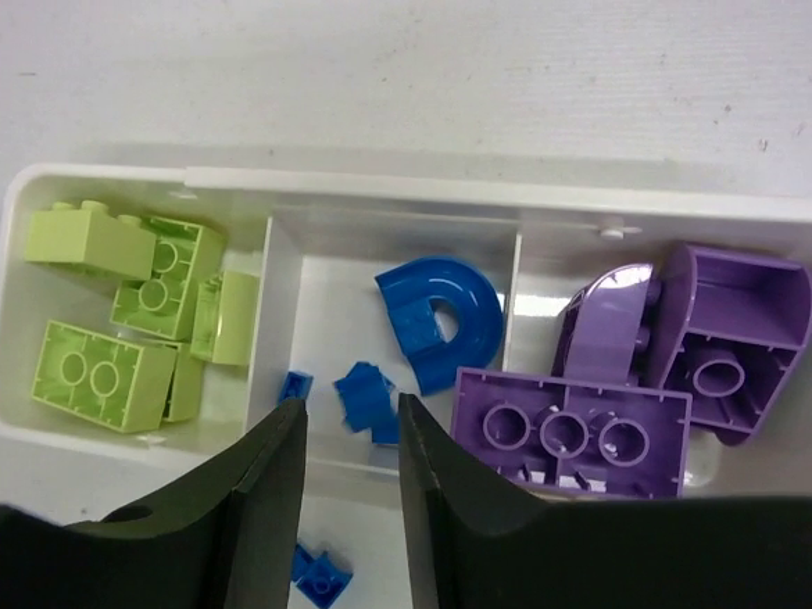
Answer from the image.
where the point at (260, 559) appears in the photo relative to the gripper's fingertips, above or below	Below
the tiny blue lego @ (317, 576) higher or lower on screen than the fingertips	Lower
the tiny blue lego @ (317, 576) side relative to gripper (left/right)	Left
